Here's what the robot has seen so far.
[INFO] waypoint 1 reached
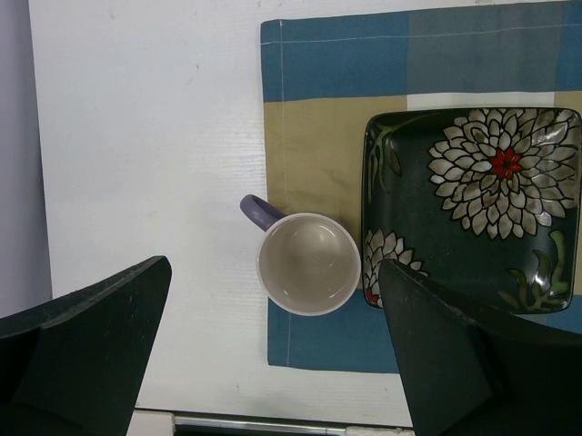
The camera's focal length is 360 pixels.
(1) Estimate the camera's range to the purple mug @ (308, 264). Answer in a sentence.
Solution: I'd estimate 374 millimetres.
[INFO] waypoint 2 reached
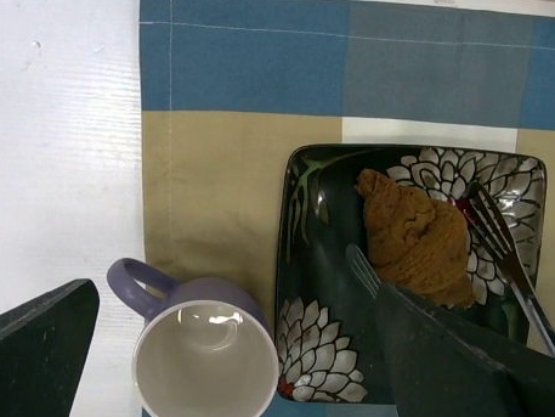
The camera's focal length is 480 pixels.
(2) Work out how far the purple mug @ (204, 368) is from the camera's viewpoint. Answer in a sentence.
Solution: It's about 329 millimetres away.
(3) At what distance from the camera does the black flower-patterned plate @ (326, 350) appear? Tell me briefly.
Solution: Depth: 360 millimetres.
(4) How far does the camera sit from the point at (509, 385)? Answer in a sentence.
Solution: It's about 74 millimetres away.
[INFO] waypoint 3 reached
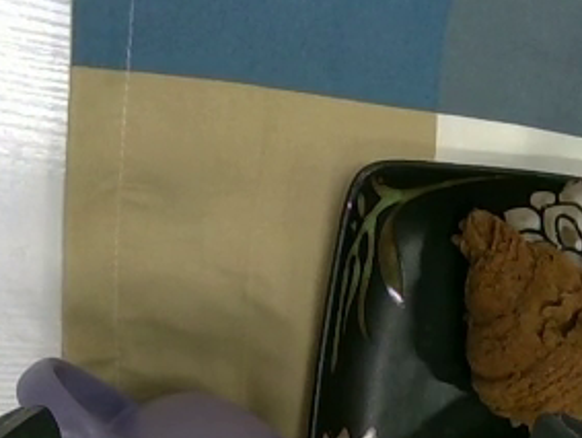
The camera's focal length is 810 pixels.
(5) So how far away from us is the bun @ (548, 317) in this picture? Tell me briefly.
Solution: Roughly 306 millimetres from the viewpoint.
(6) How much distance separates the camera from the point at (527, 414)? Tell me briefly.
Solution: 312 millimetres.
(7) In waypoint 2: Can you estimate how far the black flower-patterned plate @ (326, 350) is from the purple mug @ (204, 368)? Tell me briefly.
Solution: approx 94 millimetres
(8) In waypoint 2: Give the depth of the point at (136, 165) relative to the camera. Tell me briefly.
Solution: 340 millimetres.
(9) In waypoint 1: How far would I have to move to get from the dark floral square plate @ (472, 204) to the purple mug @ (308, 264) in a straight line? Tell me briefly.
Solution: Approximately 172 millimetres.
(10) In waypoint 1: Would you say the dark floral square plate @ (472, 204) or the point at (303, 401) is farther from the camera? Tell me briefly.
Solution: The point at (303, 401).
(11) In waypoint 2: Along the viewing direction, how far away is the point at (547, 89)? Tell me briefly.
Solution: Roughly 367 millimetres.
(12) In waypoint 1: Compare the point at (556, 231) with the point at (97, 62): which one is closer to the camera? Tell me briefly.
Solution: Looks like the point at (556, 231).
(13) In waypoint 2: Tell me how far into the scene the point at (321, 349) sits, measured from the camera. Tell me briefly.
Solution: Roughly 359 millimetres from the viewpoint.
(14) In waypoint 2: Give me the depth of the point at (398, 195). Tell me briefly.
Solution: Approximately 327 millimetres.
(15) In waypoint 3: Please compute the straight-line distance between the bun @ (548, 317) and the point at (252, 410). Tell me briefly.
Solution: ~124 millimetres
